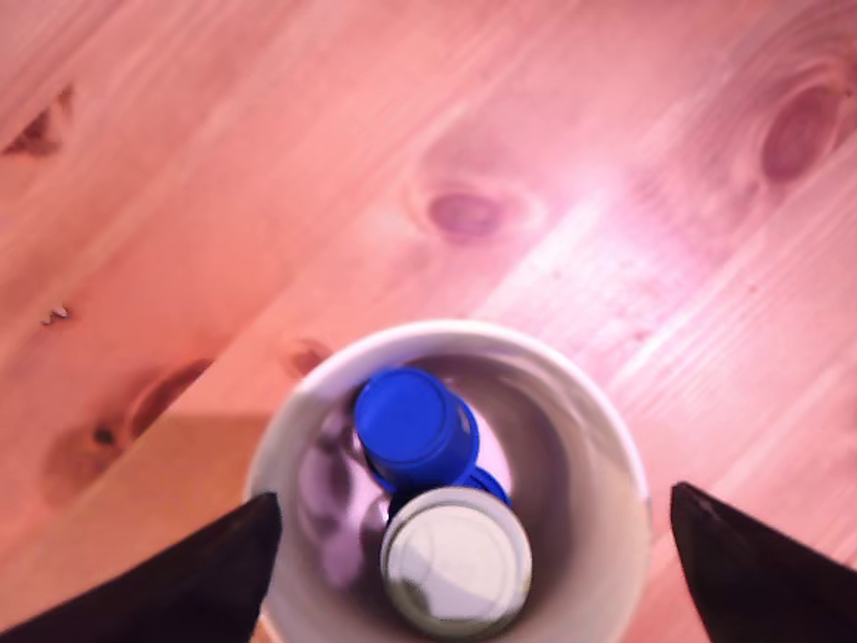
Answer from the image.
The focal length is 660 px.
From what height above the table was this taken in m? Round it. about 0.21 m
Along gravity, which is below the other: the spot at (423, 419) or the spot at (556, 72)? the spot at (556, 72)
